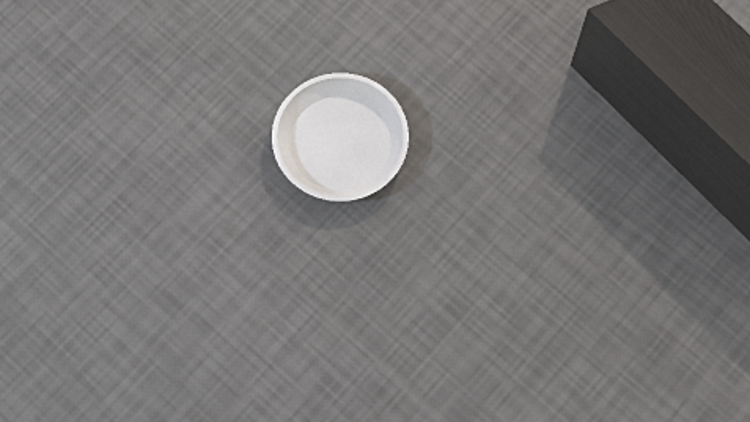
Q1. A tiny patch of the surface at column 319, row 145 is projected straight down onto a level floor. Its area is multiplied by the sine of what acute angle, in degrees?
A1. 90 degrees

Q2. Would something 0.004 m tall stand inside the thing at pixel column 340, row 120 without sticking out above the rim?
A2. yes

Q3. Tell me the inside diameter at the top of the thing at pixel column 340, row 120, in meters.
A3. 0.056 m

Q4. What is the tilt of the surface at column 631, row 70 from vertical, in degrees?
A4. 0 degrees

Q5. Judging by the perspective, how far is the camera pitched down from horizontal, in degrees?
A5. 72 degrees

